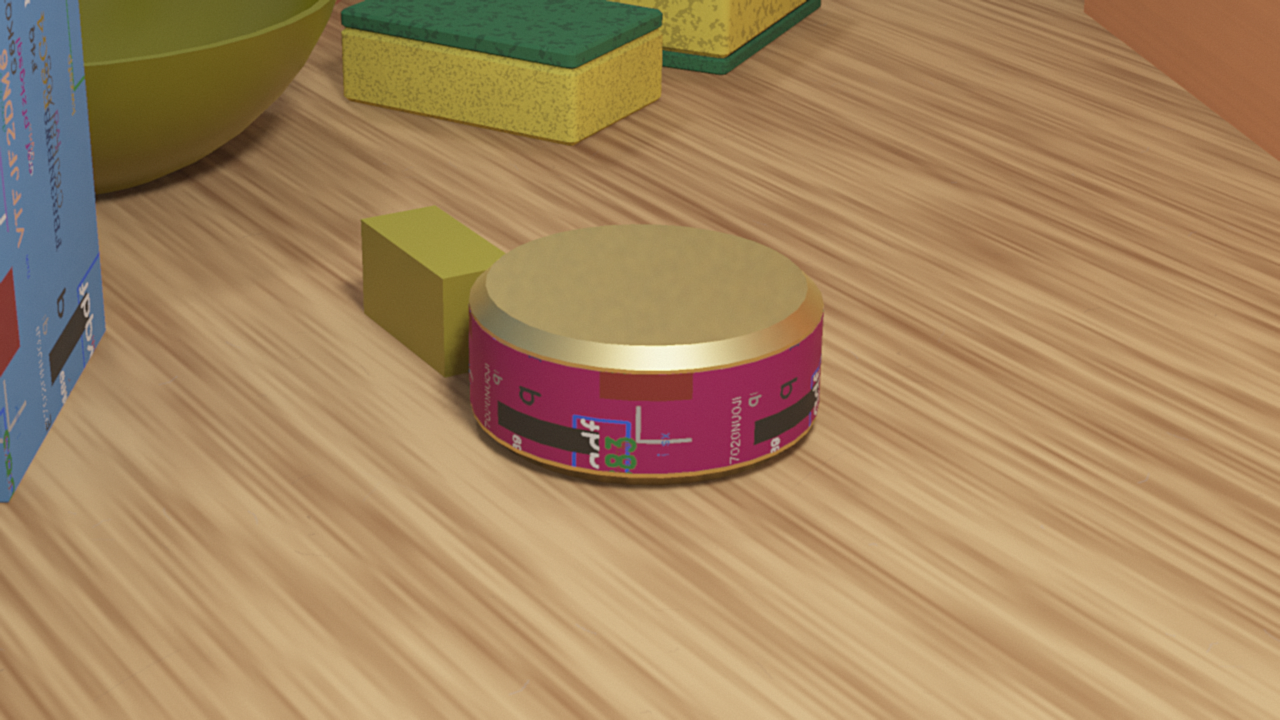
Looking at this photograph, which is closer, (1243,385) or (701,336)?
(701,336)

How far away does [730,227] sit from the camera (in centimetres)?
69.4

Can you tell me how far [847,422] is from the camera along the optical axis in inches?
22.58

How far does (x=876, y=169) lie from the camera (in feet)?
2.437

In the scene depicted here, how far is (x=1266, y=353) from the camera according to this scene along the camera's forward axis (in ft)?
2.020

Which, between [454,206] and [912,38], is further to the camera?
[912,38]

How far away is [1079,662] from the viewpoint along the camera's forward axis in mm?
473

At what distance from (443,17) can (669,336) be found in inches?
10.93

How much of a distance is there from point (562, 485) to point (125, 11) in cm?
33.7

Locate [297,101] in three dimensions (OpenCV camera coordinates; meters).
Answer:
(-0.116, -0.088, 0.797)

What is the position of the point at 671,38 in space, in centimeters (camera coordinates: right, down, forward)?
(1.1, -11.4, 83.2)

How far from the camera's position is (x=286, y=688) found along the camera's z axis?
0.460 metres

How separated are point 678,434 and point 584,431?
21mm

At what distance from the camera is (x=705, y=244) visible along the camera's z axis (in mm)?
585

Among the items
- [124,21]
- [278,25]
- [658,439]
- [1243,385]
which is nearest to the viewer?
[658,439]

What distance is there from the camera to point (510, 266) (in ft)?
1.868

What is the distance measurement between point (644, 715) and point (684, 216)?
0.895 ft
